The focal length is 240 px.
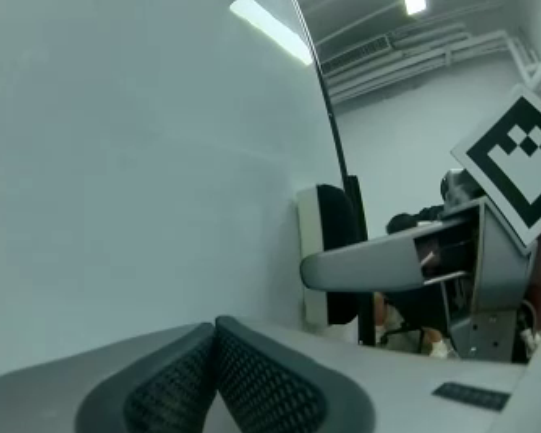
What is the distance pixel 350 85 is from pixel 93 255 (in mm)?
3723

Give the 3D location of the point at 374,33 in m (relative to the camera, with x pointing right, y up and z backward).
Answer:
(1.547, 2.439, -2.833)

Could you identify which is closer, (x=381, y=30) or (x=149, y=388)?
(x=149, y=388)

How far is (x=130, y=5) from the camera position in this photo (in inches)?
3.81

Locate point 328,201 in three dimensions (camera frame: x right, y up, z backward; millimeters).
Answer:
(44, 11, -190)

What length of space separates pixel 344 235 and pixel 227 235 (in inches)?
3.61

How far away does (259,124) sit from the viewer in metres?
0.188

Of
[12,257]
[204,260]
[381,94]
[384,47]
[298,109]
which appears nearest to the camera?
[12,257]

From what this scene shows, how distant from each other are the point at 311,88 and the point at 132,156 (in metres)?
0.276

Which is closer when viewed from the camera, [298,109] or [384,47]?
[298,109]

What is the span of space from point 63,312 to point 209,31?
20.0 cm

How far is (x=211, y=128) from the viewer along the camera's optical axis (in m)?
0.142

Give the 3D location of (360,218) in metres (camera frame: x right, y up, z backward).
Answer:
(0.126, -0.003, -0.344)

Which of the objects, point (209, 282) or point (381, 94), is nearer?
point (209, 282)

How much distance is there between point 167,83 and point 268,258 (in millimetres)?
132

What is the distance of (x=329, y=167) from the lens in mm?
302

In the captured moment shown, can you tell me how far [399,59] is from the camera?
2.770 metres

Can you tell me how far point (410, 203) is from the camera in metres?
3.082

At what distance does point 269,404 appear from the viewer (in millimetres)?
74

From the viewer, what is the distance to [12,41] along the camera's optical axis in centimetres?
4.9

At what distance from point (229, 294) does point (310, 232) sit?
0.084 meters

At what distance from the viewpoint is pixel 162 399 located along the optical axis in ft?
0.213

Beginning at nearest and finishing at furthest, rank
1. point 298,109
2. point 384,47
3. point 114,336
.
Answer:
1. point 114,336
2. point 298,109
3. point 384,47
